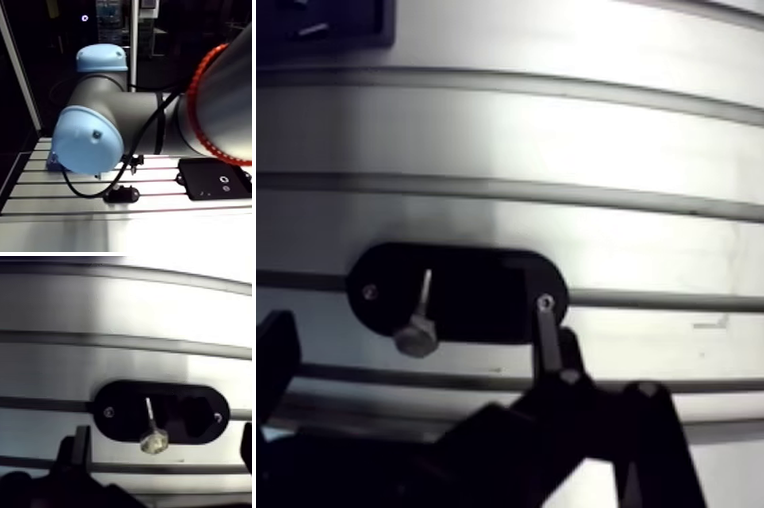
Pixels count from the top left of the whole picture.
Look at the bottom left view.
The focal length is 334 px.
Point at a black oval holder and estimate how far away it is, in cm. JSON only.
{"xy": [121, 414], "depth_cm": 23.7}
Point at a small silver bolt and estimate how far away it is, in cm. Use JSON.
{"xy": [152, 429], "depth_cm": 20.4}
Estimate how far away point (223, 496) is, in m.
0.275
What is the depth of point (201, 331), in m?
0.234
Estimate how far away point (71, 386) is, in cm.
24.1
